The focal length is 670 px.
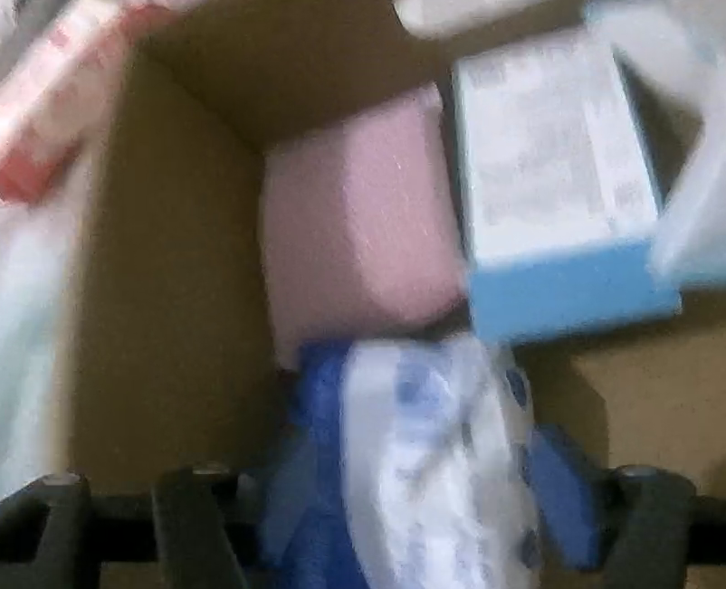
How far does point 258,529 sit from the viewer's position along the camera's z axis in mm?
90

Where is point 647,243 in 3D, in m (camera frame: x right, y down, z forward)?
(0.089, -0.016, 0.199)

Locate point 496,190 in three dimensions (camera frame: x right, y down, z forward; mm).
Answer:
(47, -37, 236)

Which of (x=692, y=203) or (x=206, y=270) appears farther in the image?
(x=206, y=270)

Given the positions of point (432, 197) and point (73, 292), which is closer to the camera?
point (73, 292)

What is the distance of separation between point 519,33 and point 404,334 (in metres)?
0.131

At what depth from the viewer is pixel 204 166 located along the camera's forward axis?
26.2 cm

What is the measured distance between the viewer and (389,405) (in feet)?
0.662

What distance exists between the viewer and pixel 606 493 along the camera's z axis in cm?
9.3

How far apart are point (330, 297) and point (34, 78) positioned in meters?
0.349

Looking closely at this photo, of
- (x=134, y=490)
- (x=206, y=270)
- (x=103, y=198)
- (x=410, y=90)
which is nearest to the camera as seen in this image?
(x=134, y=490)

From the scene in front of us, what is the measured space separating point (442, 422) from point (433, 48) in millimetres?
155

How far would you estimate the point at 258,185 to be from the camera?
29.0 cm

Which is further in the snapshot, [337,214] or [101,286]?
[337,214]

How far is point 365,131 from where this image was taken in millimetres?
278

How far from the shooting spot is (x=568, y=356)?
8.64 inches

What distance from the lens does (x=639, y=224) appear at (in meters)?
0.205

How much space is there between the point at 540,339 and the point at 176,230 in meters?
0.134

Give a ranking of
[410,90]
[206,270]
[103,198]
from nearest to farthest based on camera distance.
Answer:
[103,198]
[206,270]
[410,90]

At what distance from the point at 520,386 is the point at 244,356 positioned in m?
0.100

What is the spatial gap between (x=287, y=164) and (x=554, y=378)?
0.487 feet

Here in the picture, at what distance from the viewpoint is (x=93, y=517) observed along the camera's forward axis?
0.083m

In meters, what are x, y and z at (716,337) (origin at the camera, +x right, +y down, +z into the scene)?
(0.114, 0.014, 0.196)
